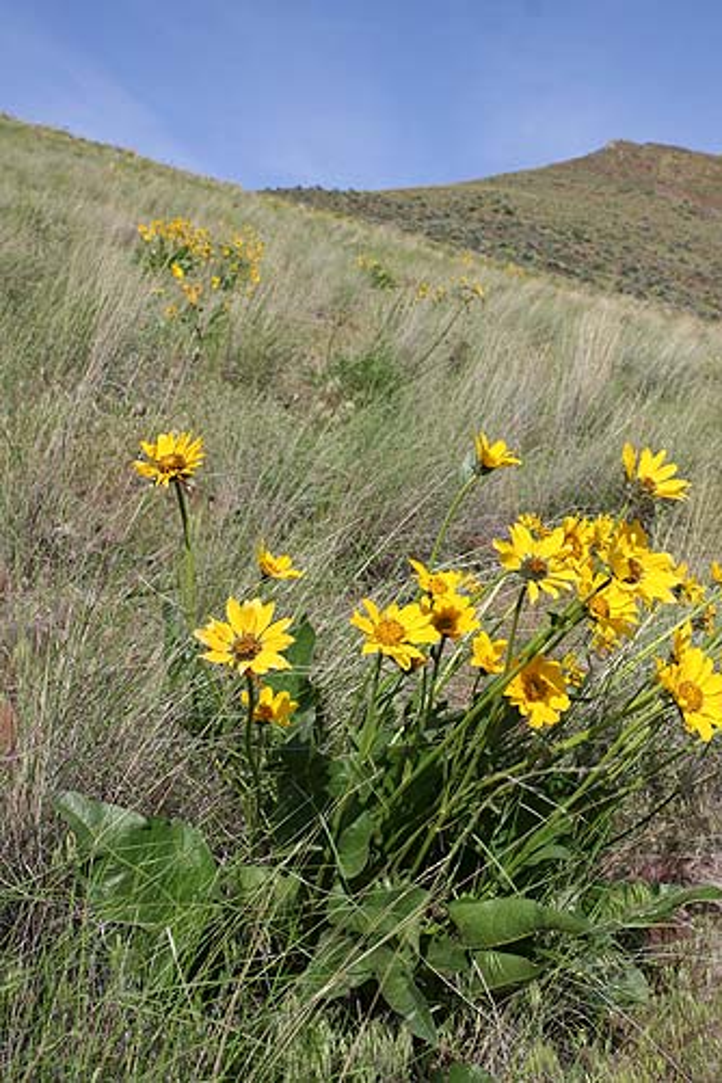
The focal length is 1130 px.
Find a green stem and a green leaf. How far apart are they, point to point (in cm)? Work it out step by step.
Green stem: pixel (253, 764), depth ≈ 85.5 cm
Green leaf: pixel (141, 863), depth ≈ 84.9 cm
Gap in the image plane ≈ 11.2 cm
Depth gap = 85.5 − 84.9 = 0.6 cm
Straight-line distance = √(gap in the image plane² + depth gap²) = √(11.2² + 0.6²) = 11.2 cm
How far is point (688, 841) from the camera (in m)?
1.126
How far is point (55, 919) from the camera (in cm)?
81.6
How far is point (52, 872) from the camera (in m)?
0.862
